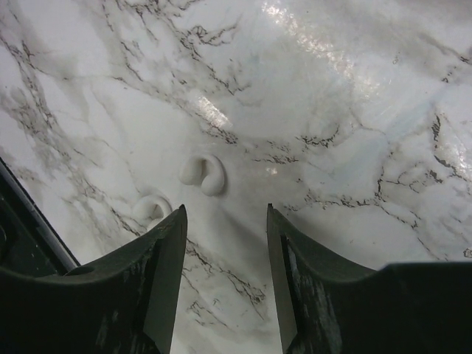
Question: Does the earbud at 192,169 lie closer than 23 millimetres to the tips of the claw? Write 1 for yes and 0 for no.
Answer: 0

